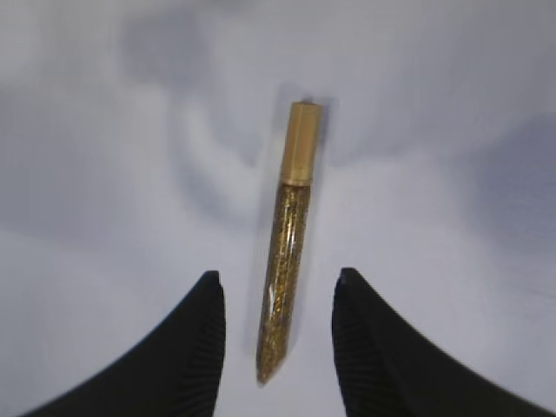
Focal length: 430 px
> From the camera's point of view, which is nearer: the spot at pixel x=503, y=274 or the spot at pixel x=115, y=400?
spot at pixel x=115, y=400
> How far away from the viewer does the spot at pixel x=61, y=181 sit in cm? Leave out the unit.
20.4
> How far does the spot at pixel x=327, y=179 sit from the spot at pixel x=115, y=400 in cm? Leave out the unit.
13.6
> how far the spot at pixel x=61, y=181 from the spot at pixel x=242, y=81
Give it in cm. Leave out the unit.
10.0
